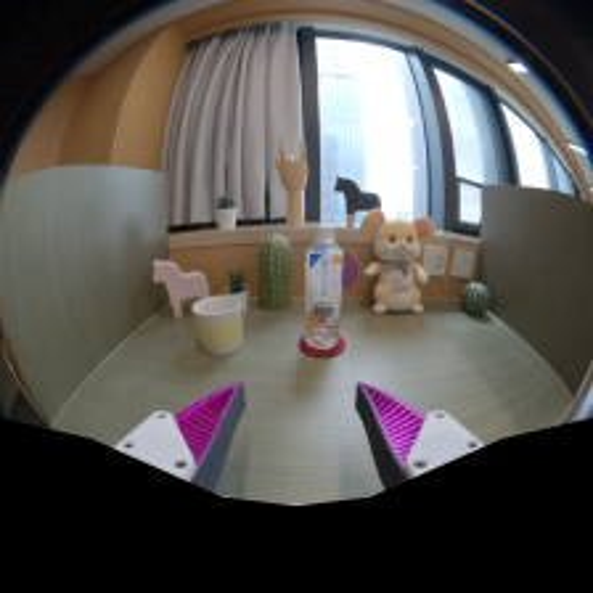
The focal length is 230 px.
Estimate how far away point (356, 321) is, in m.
0.530
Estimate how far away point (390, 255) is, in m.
0.517
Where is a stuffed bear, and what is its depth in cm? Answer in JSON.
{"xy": [395, 242], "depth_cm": 50.4}
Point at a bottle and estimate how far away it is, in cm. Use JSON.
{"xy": [324, 260], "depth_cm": 35.3}
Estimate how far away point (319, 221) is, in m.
1.073
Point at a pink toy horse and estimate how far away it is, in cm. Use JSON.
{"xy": [181, 284], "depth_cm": 52.2}
